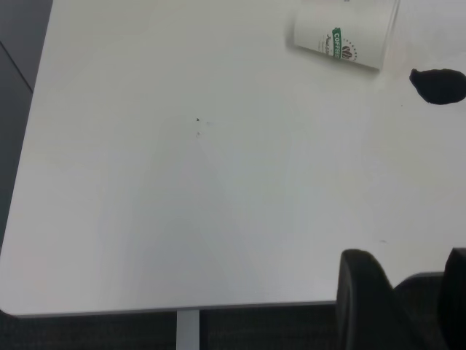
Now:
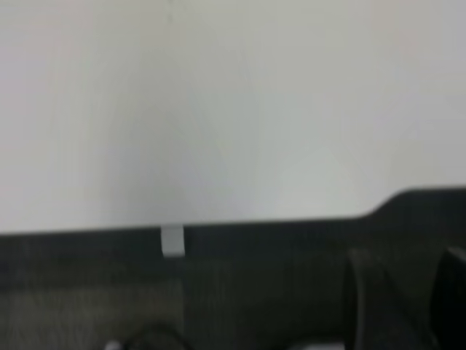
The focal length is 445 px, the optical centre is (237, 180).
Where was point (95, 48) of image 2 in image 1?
[131, 151]
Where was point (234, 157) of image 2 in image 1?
[252, 244]
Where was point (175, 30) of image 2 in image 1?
[201, 136]
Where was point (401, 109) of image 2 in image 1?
[406, 201]
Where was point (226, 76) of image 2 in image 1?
[245, 173]
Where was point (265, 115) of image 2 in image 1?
[280, 206]
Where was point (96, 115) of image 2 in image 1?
[128, 207]
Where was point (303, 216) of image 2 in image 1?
[320, 301]
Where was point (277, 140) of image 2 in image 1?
[292, 228]
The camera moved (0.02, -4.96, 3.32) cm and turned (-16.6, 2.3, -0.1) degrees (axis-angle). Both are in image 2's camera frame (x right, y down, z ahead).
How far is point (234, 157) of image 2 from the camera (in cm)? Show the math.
Same point in image 1: (252, 244)
Lens distortion: small
Corrected for the turn = (252, 244) rotated by (16.6, -2.3, 0.1) degrees = (234, 114)
Disparity in y = 114 - 157 = -43 px
Pixels from centre = 114 - 180 = -66 px
Depth = (focal length × move down - pixels from centre × move ahead) / disparity = (445 × (-4.96) - (-66) × 3.32) / (-43) = (-2207.2 - (-219.12)) / (-43) = -1988.08 / (-43) = 46.2 cm
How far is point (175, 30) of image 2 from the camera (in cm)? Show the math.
Same point in image 1: (201, 136)
Lens distortion: small
Corrected for the turn = (201, 136) rotated by (16.6, -2.3, 0.1) degrees = (180, -3)
Disparity in y = -3 - 30 = -33 px
Pixels from centre = -3 - 180 = -183 px
Depth = (focal length × move down - pixels from centre × move ahead) / disparity = (445 × (-4.96) - (-183) × 3.32) / (-33) = (-2207.2 - (-607.56)) / (-33) = -1599.64 / (-33) = 48.5 cm
